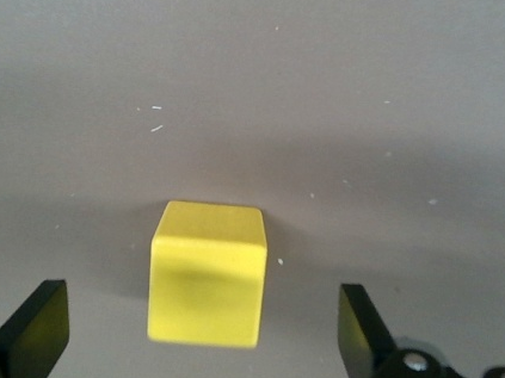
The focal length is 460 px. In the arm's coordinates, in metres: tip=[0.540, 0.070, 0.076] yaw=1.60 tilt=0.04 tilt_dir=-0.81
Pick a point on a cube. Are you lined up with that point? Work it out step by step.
Cube: at (209, 247)
Going straight down, the gripper lands at: (214, 255)
Error right in the picture ≈ -0.003 m
Error up in the picture ≈ 0.003 m
Picture right, in the arm's axes = (cos(yaw), sin(yaw)) = (cos(1.60), sin(1.60)) = (-0.029, 1.000)
Picture up, in the arm's axes = (-sin(yaw), cos(yaw)) = (-1.000, -0.029)
Move = error right · picture right + error up · picture up = -0.003 · (-0.029, 1.000) + 0.003 · (-1.000, -0.029) = (-0.003, -0.003) m
Target = tip + move = (0.540, 0.070) + (-0.003, -0.003) = (0.537, 0.067) m
Length of the move = √((-0.003)² + (-0.003)²) = 0.004 m
Lined up (within 0.02 m)? 0.004 < 0.02, so yes
